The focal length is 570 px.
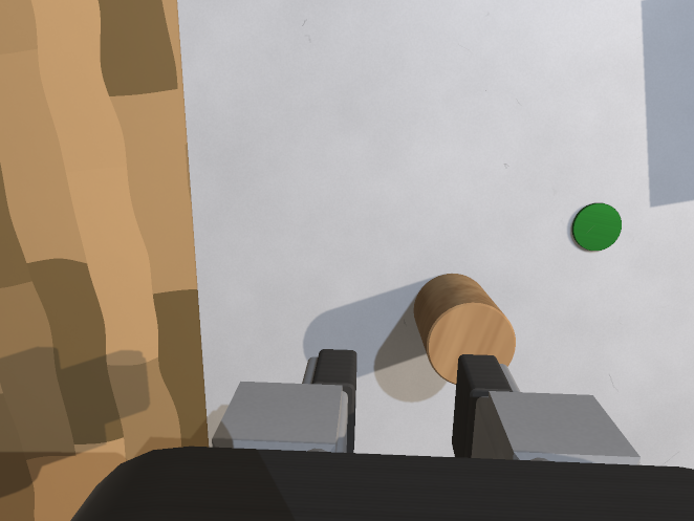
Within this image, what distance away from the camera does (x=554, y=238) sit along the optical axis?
9.31 inches

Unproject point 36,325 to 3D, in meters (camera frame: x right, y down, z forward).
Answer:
(-0.132, 0.028, 0.246)

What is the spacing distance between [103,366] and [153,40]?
0.137 m

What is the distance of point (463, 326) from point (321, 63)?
0.371ft

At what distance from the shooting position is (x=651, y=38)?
0.718 ft

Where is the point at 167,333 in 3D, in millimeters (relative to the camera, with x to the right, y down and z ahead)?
(-77, 31, 247)

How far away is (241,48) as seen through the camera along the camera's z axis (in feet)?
0.723

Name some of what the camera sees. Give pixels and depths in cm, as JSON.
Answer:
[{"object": "cylinder", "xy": [460, 324], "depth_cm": 20.0}, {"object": "coin", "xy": [597, 226], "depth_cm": 23.3}]

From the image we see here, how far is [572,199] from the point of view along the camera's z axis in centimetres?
23.3

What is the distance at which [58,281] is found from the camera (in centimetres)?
24.1

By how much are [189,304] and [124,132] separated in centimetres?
7.4

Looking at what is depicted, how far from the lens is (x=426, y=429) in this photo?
256mm

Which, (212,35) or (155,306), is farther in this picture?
(155,306)

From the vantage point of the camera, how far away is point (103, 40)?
22.0cm

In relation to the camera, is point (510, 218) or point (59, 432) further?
point (59, 432)

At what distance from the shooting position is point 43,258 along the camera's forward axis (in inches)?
9.42
